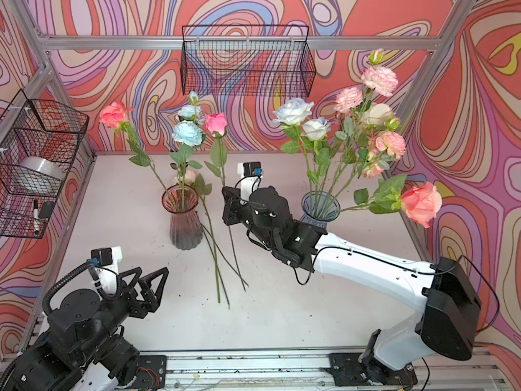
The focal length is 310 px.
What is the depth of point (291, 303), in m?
0.864
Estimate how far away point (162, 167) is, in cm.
80.7
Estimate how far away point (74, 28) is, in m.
0.899
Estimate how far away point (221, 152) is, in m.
0.749
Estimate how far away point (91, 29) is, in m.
0.906
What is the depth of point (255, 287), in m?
0.891
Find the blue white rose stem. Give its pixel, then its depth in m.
(314, 131), 0.744 m
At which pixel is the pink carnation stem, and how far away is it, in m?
(355, 101), 0.699 m
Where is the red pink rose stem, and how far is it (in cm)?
(113, 115), 73.5 cm
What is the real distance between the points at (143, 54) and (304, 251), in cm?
78.2
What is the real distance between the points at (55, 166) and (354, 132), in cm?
73.6
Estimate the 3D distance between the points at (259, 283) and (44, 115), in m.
0.846
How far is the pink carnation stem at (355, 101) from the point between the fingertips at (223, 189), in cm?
36.8
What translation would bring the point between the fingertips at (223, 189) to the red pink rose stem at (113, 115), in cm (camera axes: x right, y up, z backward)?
-26.5, 17.8, 3.2
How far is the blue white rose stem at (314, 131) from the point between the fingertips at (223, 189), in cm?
26.2
